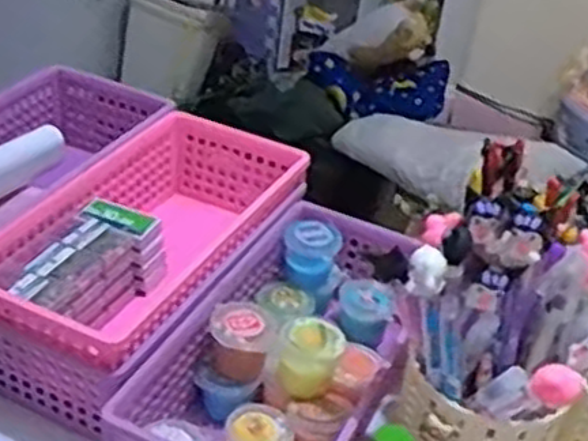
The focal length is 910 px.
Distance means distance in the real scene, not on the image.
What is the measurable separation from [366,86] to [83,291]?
1.751 m

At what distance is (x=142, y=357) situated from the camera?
48.6cm

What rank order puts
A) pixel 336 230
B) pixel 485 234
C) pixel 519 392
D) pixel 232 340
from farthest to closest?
pixel 336 230 → pixel 232 340 → pixel 485 234 → pixel 519 392

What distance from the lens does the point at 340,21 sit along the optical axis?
8.202ft

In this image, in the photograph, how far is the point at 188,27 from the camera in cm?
221.7

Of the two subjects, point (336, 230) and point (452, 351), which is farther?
point (336, 230)

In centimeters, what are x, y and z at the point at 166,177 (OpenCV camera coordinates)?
(-9.6, -3.2, 67.9)

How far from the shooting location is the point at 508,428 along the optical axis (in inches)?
17.40

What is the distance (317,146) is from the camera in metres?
2.297

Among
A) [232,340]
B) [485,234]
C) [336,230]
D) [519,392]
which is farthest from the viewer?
[336,230]

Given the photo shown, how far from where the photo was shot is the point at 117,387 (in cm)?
46.7

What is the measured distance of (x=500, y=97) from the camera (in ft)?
8.480

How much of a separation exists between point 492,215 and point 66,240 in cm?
25.2

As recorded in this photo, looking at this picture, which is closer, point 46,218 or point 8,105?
point 46,218

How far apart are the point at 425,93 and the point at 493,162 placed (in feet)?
5.786

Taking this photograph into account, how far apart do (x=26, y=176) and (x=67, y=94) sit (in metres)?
0.117

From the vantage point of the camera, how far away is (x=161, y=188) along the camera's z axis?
67.2cm

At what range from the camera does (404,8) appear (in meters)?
2.205

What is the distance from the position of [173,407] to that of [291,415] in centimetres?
6.9

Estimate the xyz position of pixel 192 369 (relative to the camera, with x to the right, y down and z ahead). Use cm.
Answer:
(-6.0, 8.8, 53.0)

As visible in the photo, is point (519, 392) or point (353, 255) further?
point (353, 255)

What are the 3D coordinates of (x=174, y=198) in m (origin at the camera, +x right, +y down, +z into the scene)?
(-0.091, -0.017, 0.687)

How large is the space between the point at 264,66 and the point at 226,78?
0.167 meters
